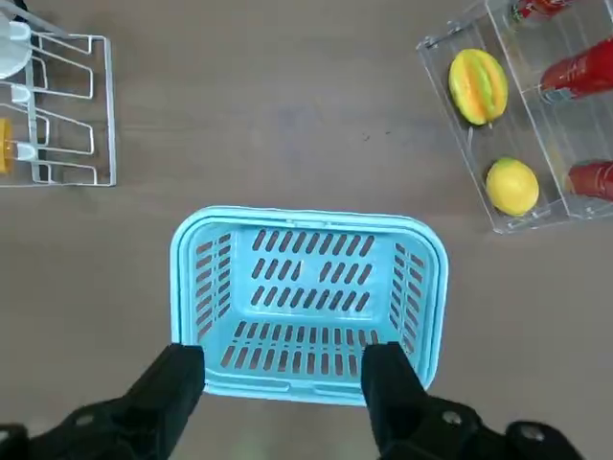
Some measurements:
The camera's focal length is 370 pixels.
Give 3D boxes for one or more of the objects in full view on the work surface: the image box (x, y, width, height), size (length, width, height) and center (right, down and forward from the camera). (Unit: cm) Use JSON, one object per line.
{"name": "blue plastic basket", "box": [170, 207, 278, 198], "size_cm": [31.6, 23.0, 18.1], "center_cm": [0.4, 8.1, 52.2]}

